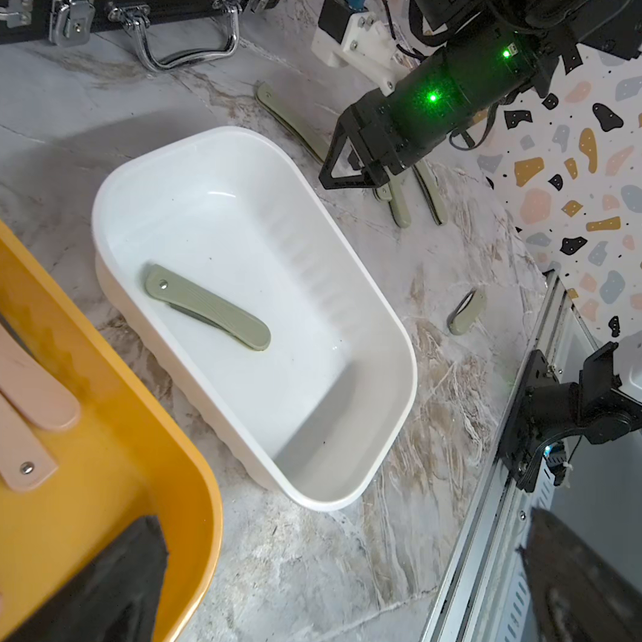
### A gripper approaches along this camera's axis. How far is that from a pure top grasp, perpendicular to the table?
40°

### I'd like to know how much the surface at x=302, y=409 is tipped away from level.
2°

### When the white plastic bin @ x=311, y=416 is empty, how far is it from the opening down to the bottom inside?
6.1 cm

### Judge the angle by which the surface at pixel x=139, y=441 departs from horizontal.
82°

